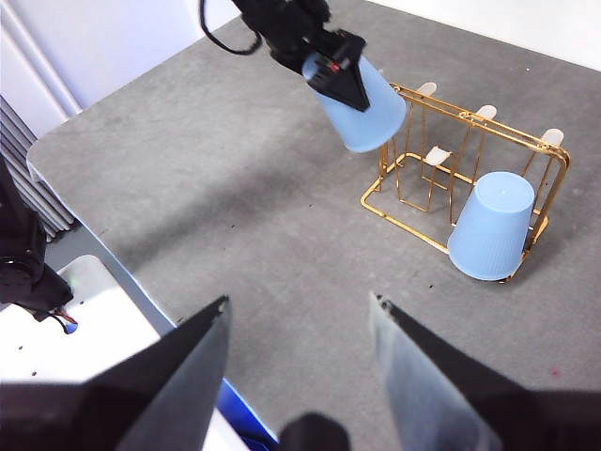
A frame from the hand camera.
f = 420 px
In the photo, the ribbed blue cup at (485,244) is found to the right of the gripper.
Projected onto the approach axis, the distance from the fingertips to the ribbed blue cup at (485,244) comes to 31 cm.
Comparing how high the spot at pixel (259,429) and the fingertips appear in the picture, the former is lower.
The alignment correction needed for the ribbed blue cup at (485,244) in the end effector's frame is 19 cm to the right and 11 cm down.
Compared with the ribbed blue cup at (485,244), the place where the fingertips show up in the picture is lower.
